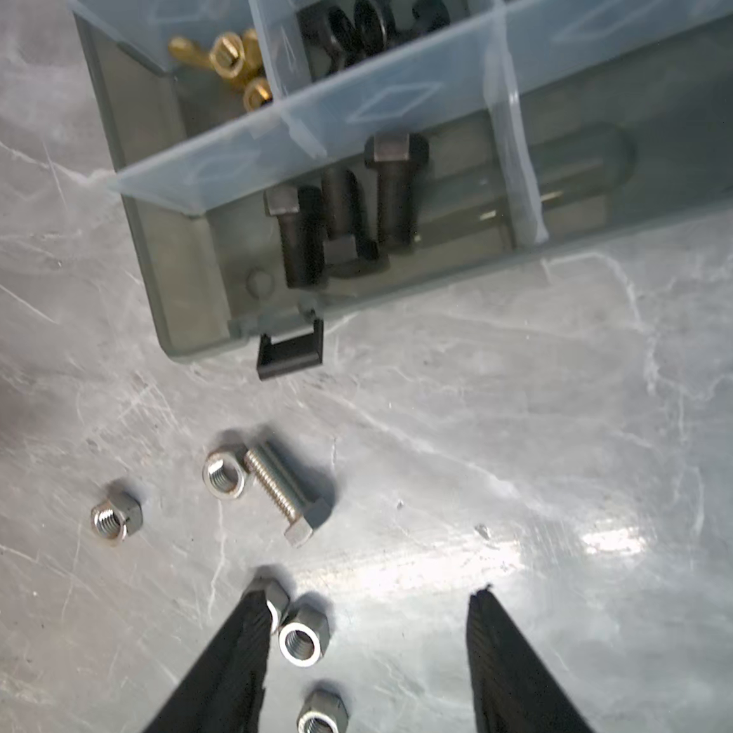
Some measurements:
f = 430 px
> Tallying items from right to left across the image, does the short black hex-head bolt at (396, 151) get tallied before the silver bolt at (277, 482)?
Yes
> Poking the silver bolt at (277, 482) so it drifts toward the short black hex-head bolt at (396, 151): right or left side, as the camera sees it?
Left
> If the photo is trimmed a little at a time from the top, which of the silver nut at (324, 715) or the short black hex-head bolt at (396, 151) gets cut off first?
The short black hex-head bolt
